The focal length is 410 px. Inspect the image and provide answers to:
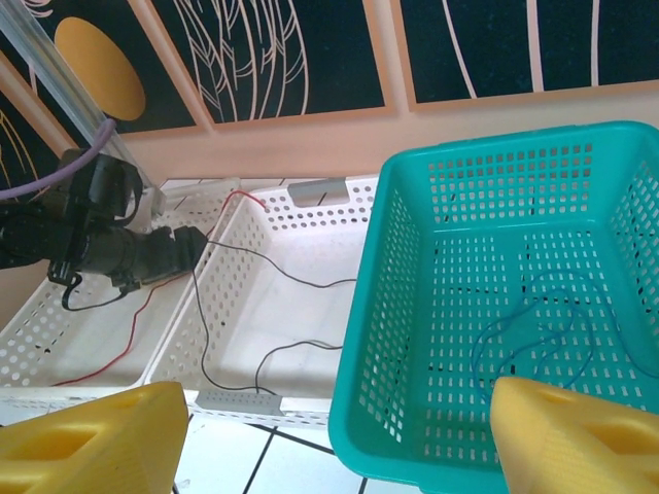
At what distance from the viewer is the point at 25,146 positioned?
698mm

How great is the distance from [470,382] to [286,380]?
0.593ft

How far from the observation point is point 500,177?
449 millimetres

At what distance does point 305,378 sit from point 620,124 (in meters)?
0.400

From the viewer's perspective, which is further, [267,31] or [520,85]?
[267,31]

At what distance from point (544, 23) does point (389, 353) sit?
37.2 centimetres

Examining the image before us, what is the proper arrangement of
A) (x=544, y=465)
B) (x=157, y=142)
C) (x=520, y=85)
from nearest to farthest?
(x=544, y=465) < (x=520, y=85) < (x=157, y=142)

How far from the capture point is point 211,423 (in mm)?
414

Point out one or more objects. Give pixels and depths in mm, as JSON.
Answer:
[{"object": "teal basket", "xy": [484, 144], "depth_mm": 435}]

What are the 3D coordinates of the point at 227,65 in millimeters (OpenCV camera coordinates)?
(-151, -275, 597)

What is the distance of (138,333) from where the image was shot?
538 mm

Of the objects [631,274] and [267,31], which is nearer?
[631,274]

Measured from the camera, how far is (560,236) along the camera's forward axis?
17.71 inches

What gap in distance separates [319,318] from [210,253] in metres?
0.149

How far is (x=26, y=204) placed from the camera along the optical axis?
35.5cm

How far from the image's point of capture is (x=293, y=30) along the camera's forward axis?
520 mm

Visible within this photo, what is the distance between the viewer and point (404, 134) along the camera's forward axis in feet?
1.871

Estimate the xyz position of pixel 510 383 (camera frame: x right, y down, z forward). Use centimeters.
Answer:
(3.8, 2.8, 8.5)
